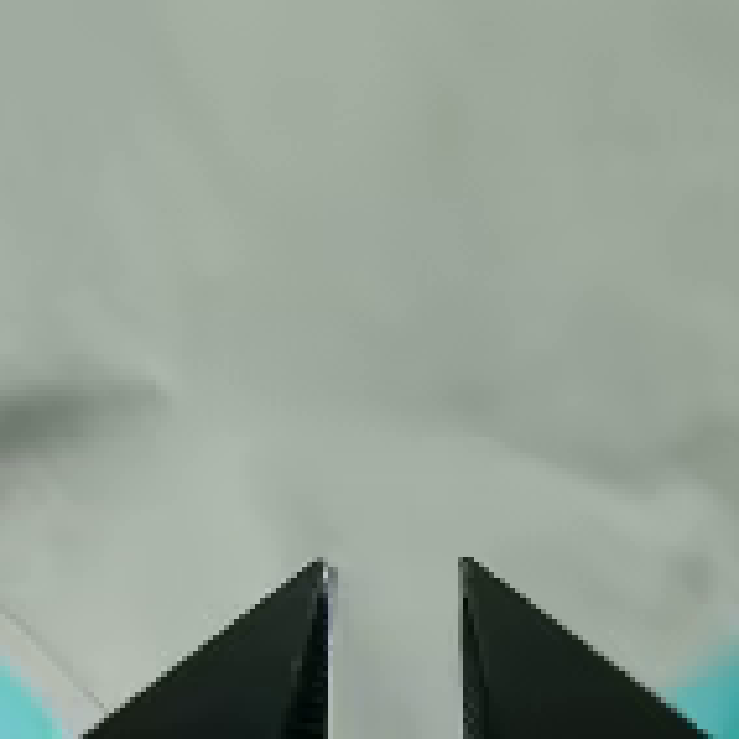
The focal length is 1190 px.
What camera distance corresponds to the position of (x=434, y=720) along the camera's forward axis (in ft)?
1.098

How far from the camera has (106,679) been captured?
0.375 metres

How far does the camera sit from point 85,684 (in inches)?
14.90

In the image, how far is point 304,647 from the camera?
134 mm

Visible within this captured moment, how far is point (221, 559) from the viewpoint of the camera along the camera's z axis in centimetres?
34.4

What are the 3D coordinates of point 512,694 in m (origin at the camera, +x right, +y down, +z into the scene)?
(0.016, 0.037, 0.134)

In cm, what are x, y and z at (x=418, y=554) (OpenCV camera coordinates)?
(1.3, 5.0, 31.8)

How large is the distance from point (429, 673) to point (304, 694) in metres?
0.205

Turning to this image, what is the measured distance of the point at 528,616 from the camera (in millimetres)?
147

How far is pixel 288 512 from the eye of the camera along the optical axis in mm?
330

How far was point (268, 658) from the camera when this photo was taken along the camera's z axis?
5.16 inches

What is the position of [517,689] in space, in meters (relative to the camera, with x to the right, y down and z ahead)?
(0.017, 0.036, 0.133)

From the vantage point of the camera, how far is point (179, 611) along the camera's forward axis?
0.356 m
